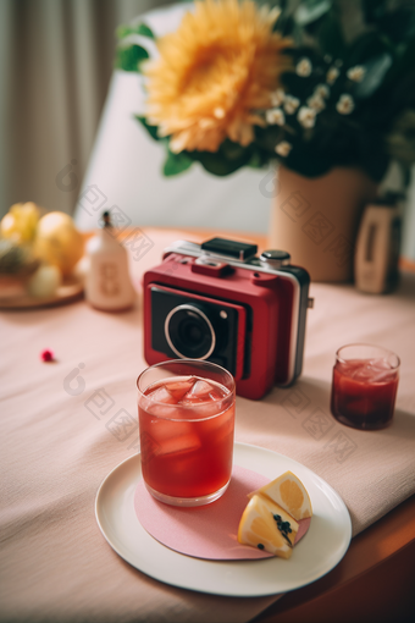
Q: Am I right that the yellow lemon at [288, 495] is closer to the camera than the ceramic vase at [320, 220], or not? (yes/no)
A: Yes.
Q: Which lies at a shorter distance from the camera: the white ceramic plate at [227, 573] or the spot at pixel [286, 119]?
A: I'd say the white ceramic plate at [227, 573].
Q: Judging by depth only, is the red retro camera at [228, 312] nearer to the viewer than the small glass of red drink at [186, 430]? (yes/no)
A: No.
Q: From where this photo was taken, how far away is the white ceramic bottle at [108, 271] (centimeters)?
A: 97.3 centimeters, roughly.
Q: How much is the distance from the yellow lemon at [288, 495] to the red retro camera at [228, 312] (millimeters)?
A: Somewhere around 218 millimeters.
